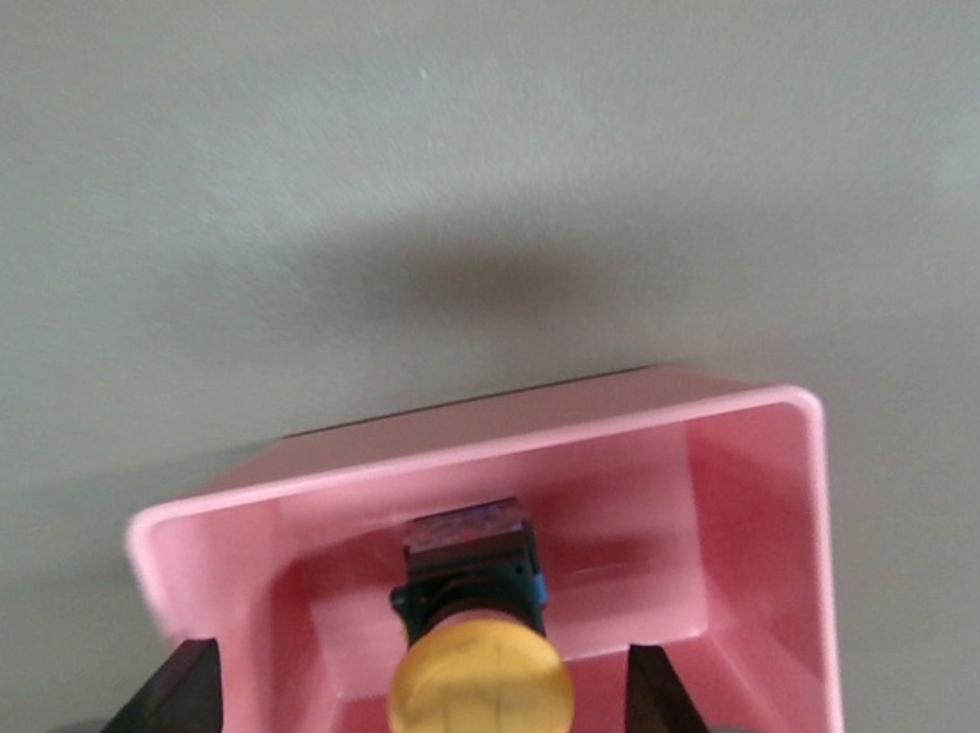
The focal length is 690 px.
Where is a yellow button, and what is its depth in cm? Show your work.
Position in the image: (481, 698)
Opposite edges: (388, 703), (573, 703)
Size in the image = 573 − 388 = 185 px
Physical size ≈ 3.9 cm
Depth = focal length × physical size / size in the image = 690 × 3.9 / 185 = 14.5 cm
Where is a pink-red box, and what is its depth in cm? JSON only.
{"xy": [672, 487], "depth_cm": 22.0}
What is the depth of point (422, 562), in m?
0.179
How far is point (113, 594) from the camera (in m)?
0.225
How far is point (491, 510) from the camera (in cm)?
21.0
